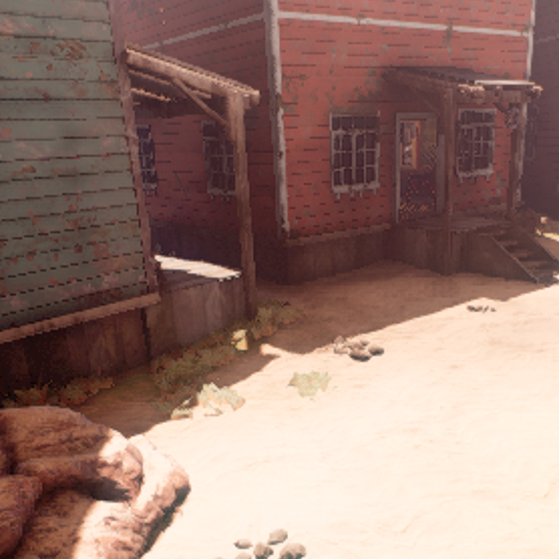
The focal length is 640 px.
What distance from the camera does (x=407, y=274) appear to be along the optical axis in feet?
46.3

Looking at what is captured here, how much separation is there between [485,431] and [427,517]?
6.06 feet

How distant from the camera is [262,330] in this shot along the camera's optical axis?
10407mm

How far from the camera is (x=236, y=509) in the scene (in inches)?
219

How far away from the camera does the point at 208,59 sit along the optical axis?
47.8 ft

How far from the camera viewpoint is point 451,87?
43.5 ft

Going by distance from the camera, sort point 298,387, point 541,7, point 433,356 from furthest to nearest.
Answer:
1. point 541,7
2. point 433,356
3. point 298,387

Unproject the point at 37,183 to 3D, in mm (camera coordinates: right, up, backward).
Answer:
(-2883, 1048, -8203)

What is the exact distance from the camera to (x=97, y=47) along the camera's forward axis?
28.5ft

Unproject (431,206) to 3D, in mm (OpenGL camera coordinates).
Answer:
(4225, 1855, -18244)

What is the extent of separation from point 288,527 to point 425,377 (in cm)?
367

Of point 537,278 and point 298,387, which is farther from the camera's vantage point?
point 537,278

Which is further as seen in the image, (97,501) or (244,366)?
(244,366)

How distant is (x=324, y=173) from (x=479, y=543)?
10.0 meters

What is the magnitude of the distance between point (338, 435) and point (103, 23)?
229 inches

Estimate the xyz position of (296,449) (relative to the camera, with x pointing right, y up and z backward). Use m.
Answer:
(0.19, -1.84, -6.66)

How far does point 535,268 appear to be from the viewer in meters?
13.9

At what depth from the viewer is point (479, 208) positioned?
666 inches

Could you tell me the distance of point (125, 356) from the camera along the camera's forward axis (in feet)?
30.8

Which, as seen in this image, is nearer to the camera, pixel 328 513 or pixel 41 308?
pixel 328 513

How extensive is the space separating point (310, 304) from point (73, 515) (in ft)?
25.7

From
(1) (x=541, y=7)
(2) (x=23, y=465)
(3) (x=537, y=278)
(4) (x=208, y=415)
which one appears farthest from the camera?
(1) (x=541, y=7)

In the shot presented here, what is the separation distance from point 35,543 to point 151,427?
3.09 meters
